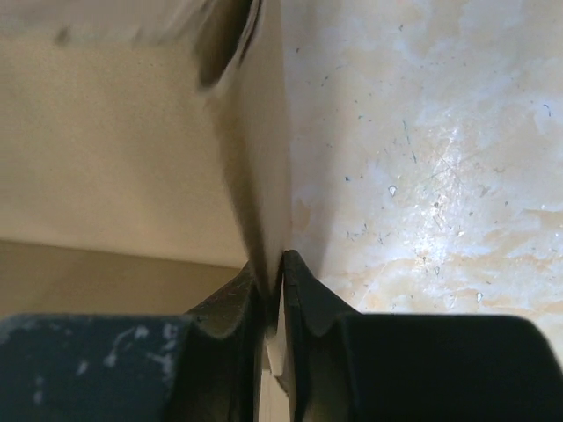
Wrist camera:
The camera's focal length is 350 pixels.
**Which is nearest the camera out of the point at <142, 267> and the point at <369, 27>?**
The point at <369, 27>.

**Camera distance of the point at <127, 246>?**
223 millimetres.

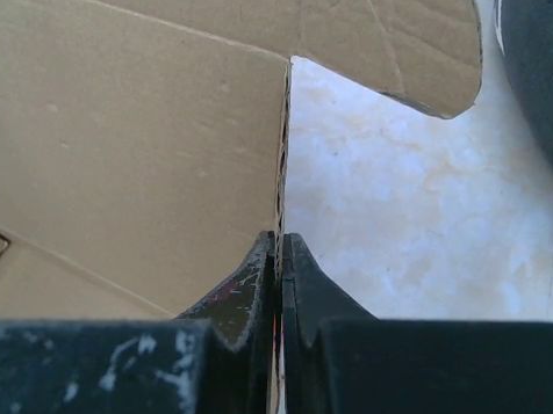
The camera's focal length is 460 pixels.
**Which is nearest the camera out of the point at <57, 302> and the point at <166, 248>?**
The point at <166, 248>.

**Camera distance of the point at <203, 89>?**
148 millimetres.

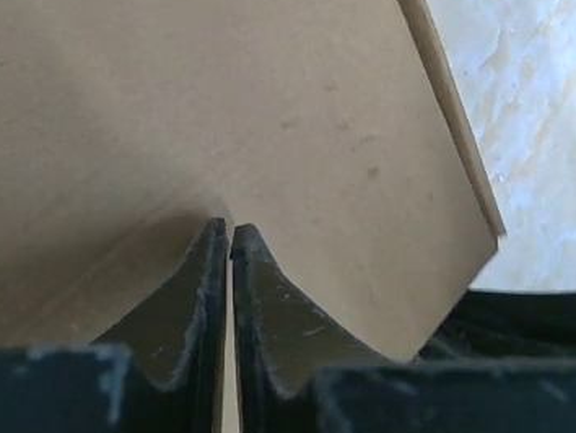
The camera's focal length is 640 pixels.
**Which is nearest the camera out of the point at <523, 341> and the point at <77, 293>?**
The point at <77, 293>.

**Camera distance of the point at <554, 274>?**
359 millimetres.

